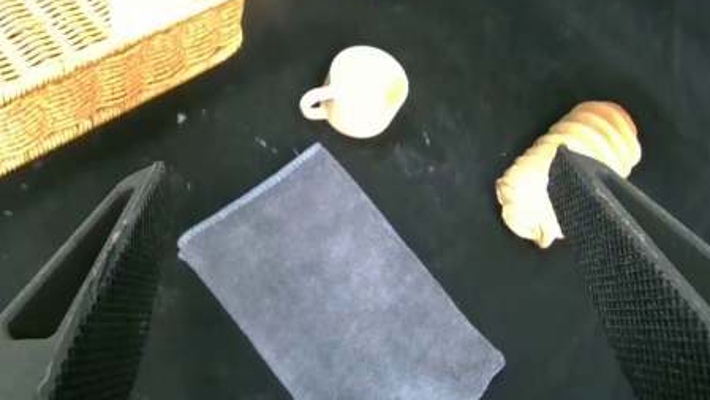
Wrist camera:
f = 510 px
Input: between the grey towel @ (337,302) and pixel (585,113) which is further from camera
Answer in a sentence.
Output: Checking the grey towel @ (337,302) against pixel (585,113), the farther from the camera turns out to be pixel (585,113).
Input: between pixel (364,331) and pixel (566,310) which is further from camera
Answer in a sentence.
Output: Checking pixel (364,331) against pixel (566,310), the farther from the camera turns out to be pixel (566,310).
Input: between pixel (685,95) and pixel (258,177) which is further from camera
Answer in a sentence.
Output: Checking pixel (685,95) against pixel (258,177), the farther from the camera turns out to be pixel (685,95).
